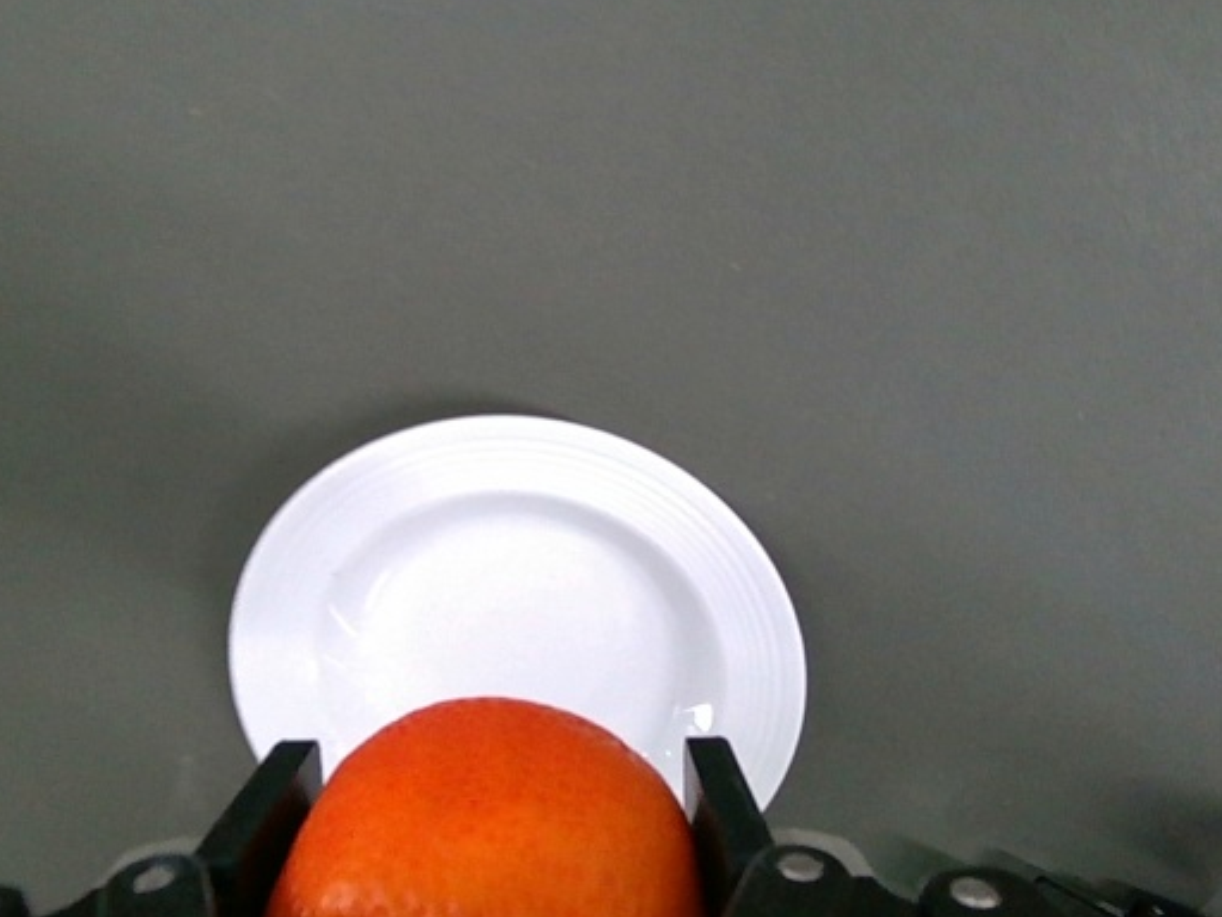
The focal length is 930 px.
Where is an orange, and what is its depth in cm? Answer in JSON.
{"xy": [490, 875], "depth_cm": 10.9}
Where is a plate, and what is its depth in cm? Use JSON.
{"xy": [511, 555], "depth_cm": 36.3}
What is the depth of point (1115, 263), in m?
0.32
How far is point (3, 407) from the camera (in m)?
0.37
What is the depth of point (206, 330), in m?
0.35
